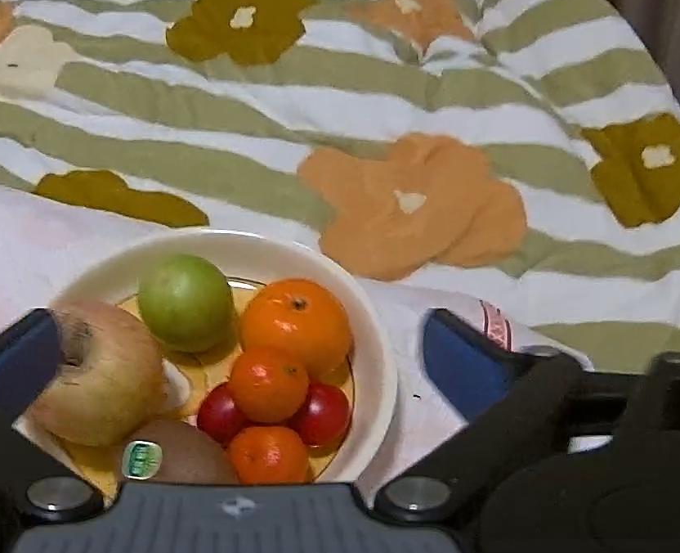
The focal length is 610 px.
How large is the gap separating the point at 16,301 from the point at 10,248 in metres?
0.054

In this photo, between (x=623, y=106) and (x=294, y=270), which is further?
(x=623, y=106)

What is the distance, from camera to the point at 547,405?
0.083 m

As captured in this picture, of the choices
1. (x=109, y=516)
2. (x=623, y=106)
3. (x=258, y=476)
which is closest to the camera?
(x=109, y=516)

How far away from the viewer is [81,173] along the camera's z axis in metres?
0.733

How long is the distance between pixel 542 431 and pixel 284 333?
0.234 metres

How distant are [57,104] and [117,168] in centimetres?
19.6

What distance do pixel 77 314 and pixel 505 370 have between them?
0.224 meters

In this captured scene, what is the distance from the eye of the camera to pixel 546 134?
760mm

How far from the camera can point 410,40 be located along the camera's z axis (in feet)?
3.184

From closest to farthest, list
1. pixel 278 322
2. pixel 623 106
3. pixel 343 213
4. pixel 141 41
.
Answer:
pixel 278 322
pixel 343 213
pixel 623 106
pixel 141 41

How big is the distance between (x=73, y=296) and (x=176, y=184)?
0.408 meters

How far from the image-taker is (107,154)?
759 millimetres

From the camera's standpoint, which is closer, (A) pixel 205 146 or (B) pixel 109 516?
(B) pixel 109 516

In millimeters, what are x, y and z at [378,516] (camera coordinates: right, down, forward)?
(5, 26, 62)

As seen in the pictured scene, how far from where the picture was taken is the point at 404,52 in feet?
2.930

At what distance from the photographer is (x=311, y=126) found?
2.620ft

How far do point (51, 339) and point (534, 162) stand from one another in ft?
2.314

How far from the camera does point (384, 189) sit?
28.49 inches

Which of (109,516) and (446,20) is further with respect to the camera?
(446,20)

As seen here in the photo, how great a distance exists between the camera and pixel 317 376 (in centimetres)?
31.3

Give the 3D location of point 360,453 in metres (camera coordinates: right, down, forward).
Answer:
(0.011, 0.082, 0.274)

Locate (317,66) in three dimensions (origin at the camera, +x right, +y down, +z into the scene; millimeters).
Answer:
(-28, -297, 834)
